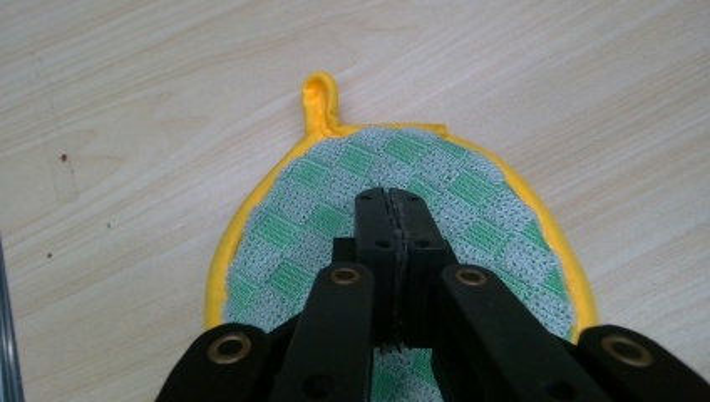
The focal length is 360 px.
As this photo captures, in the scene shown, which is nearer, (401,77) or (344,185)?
(344,185)

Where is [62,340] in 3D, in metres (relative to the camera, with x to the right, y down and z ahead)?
(-0.114, 0.054, 0.141)

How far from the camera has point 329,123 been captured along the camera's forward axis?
149mm

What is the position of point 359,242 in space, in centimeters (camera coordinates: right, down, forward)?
(0.1, 1.0, 8.5)

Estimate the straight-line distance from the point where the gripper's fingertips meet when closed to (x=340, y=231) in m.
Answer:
0.019

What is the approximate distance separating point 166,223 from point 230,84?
69 mm

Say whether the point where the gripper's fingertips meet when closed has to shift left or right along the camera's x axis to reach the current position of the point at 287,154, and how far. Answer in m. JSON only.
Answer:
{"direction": "left", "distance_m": 0.038}

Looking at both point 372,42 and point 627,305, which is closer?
point 627,305

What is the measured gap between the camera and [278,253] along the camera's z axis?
0.403ft

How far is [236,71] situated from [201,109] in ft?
0.080

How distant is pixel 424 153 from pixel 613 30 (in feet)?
0.352

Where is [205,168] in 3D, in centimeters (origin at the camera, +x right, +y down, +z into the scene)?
(-6.5, -1.4, 15.6)

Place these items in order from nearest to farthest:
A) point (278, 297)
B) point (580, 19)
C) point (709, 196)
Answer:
1. point (278, 297)
2. point (709, 196)
3. point (580, 19)

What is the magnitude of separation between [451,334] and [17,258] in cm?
18.1

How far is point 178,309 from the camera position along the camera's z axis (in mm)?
140

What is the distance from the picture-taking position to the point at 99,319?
14.2 cm

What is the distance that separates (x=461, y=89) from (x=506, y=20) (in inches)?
1.65

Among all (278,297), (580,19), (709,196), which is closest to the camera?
(278,297)

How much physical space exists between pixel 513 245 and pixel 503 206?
0.044ft

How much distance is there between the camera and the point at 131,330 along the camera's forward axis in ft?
0.458

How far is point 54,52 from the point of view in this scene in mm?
184

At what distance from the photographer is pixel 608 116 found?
0.147 metres

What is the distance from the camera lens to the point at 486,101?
15.3 centimetres

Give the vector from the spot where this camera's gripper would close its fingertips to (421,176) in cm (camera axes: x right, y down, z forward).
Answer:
(1.4, -1.6, 1.7)

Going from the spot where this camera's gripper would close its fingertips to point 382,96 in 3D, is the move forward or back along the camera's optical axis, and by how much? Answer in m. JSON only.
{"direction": "forward", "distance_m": 0.045}

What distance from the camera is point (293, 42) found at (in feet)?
0.561

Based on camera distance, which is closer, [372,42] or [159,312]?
[159,312]
